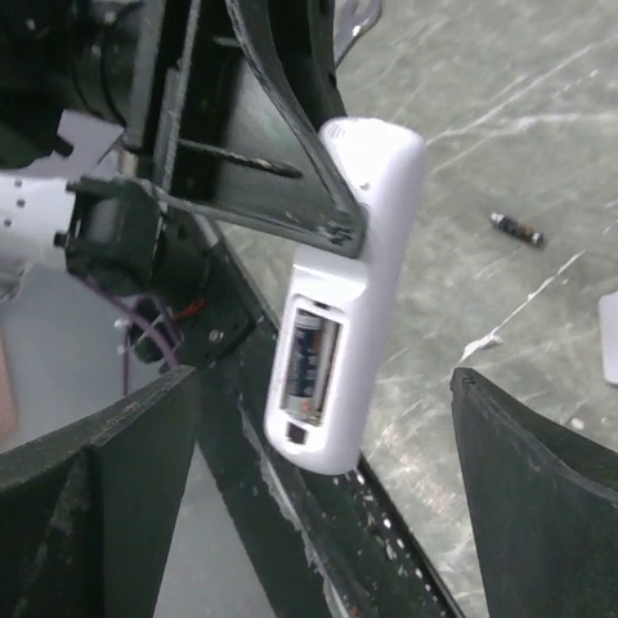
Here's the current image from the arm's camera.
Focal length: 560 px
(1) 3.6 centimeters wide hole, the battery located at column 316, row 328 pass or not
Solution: yes
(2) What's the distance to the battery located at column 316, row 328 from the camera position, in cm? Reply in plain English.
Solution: The battery located at column 316, row 328 has a depth from the camera of 21.9 centimeters.
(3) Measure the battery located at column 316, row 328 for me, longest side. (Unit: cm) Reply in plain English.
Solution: Tip to tip, the battery located at column 316, row 328 measures about 4.3 centimeters.
